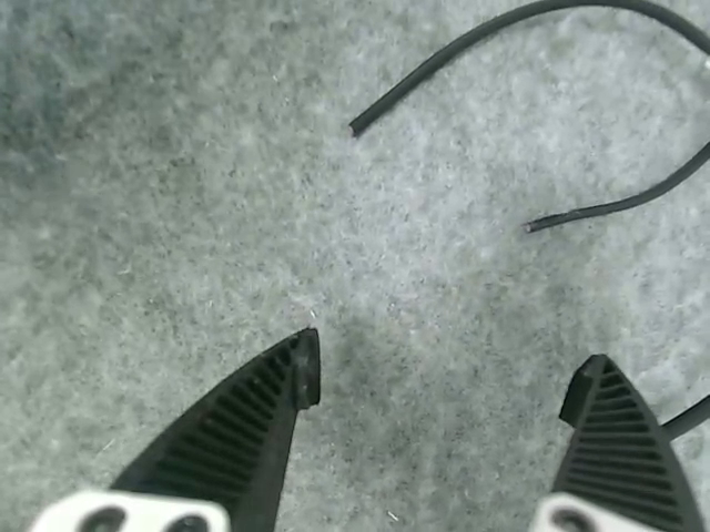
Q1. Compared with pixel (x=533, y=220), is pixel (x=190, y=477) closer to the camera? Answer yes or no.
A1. Yes

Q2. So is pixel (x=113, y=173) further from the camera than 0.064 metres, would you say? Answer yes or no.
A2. Yes

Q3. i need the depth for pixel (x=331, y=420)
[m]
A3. 0.163

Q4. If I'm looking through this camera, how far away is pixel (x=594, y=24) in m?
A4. 0.169

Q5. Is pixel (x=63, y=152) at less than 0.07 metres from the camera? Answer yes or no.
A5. No

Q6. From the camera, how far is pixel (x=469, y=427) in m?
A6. 0.171

